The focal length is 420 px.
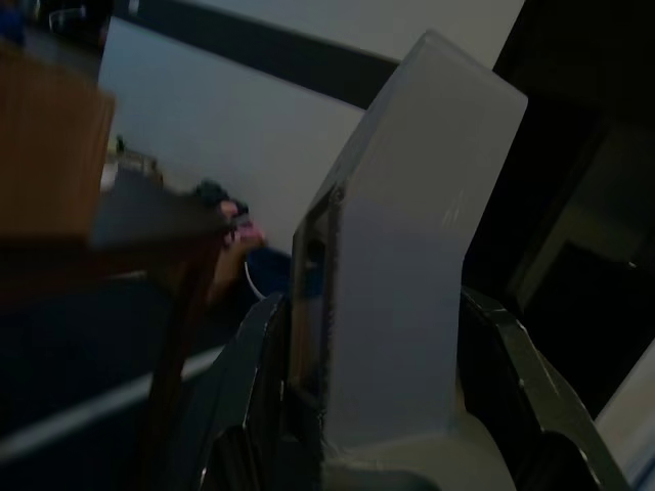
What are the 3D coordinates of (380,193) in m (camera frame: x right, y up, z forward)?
(0.009, 0.009, 0.075)

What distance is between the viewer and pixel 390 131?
0.079 m

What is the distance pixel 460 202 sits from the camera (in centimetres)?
8.2

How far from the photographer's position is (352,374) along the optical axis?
73mm

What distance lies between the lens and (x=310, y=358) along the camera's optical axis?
8.0 cm

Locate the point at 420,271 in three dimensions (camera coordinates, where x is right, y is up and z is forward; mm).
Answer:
(17, -5, 77)

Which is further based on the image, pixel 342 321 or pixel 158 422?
pixel 158 422

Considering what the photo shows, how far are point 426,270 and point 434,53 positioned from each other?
0.043m

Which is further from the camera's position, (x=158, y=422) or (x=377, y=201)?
(x=158, y=422)

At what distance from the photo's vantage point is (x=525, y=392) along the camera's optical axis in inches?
2.65

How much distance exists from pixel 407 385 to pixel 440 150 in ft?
0.150

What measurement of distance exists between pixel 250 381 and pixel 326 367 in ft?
0.043

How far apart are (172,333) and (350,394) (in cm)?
81.7

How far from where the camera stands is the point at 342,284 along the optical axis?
0.236 feet

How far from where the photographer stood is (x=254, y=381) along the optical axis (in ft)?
0.224

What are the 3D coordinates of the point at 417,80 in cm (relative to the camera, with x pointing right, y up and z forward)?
(1.7, 3.2, 8.2)

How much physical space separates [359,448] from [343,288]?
0.091 feet

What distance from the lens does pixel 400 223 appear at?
7.7 centimetres

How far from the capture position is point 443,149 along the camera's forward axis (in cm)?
8.3

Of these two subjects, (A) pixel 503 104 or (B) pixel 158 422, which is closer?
(A) pixel 503 104
